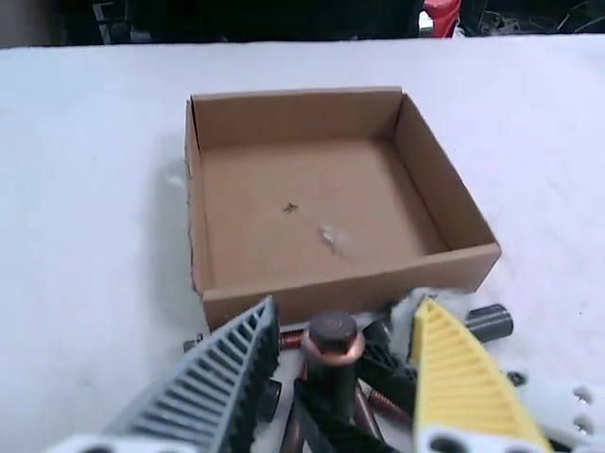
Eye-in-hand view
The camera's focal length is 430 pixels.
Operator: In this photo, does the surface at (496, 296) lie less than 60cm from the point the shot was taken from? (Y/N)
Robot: Y.
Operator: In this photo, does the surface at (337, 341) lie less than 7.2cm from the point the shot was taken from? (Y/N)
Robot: N.
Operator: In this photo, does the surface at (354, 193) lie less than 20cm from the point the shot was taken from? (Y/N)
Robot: N.
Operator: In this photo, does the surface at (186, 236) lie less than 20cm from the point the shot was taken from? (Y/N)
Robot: N.
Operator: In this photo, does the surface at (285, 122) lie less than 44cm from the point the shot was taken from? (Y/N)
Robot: Y.
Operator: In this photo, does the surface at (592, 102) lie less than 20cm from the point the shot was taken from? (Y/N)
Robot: N.
